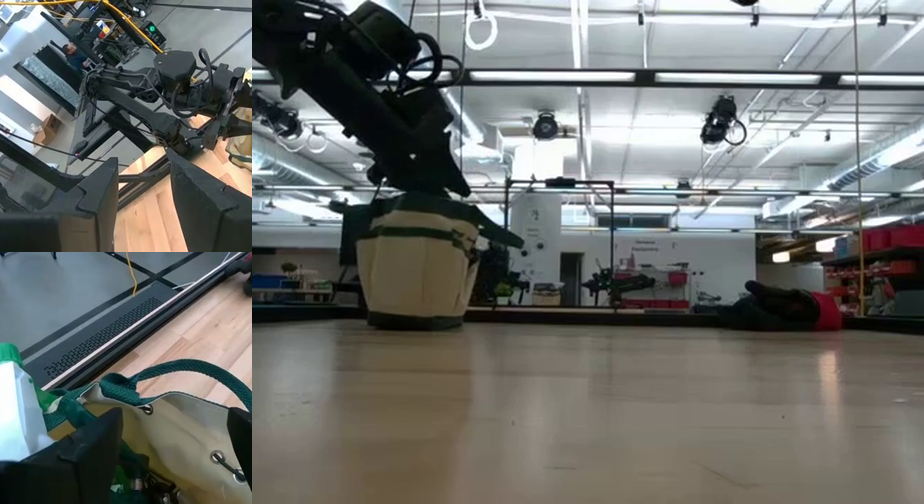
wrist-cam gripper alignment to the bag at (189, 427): right by 0.011 m / down by 0.024 m
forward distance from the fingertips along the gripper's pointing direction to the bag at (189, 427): 0.031 m
